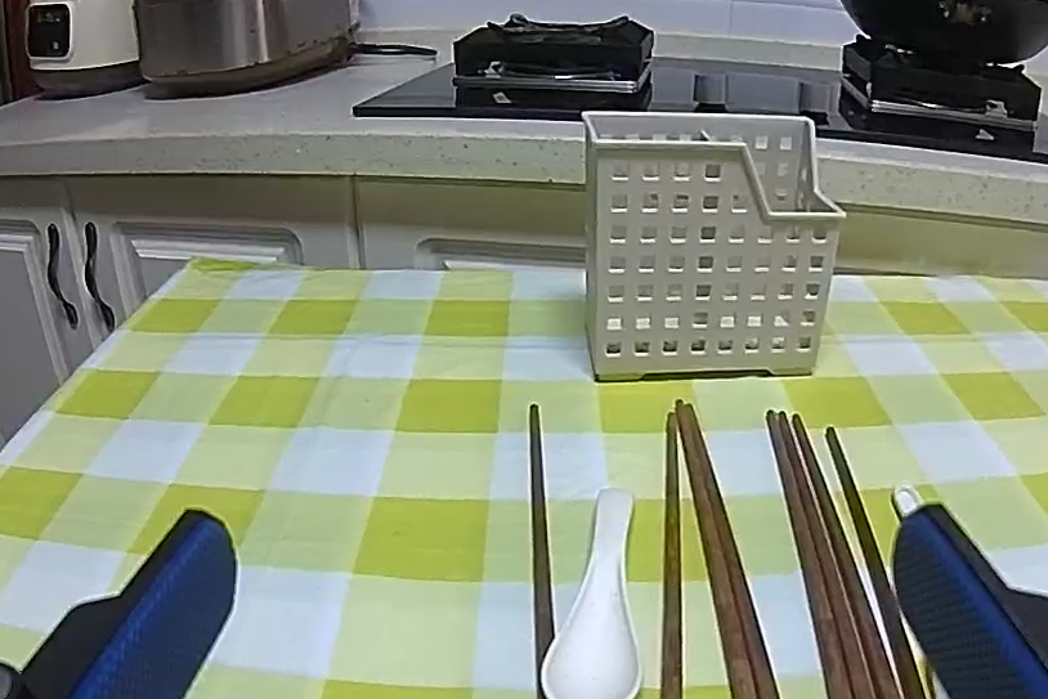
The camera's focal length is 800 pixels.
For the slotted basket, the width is 15.0 centimeters.
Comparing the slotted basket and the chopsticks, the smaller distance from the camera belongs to the chopsticks.
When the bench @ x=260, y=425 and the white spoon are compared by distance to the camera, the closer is the white spoon.
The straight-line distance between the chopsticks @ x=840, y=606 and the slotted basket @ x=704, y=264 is 21.4 centimeters.
